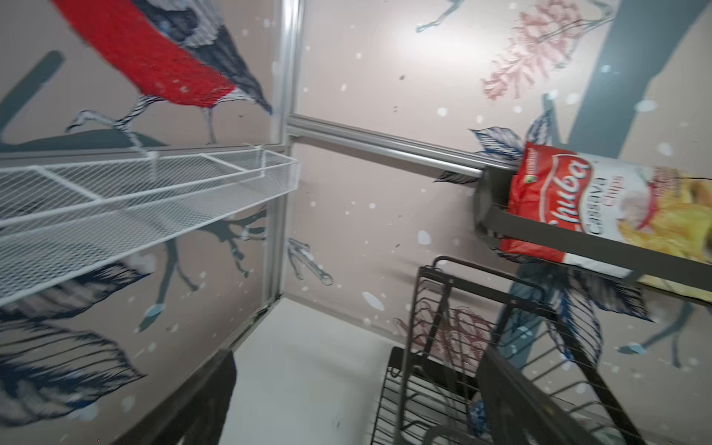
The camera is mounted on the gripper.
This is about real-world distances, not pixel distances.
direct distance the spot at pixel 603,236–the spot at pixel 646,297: 11.3 in
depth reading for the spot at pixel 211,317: 20.0 in
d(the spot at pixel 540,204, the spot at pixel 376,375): 16.4 in
